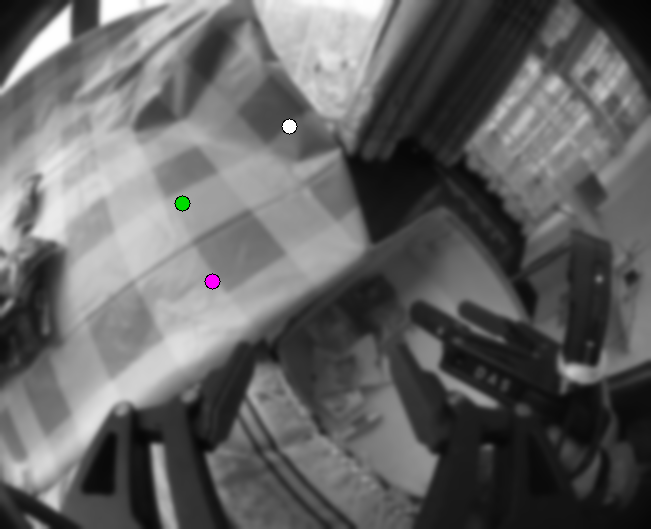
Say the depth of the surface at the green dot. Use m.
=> Around 0.187 m.
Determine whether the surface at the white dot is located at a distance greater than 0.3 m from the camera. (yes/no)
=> No.
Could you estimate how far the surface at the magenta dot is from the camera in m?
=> Around 0.170 m.
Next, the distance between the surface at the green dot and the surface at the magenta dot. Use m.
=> Around 0.082 m.
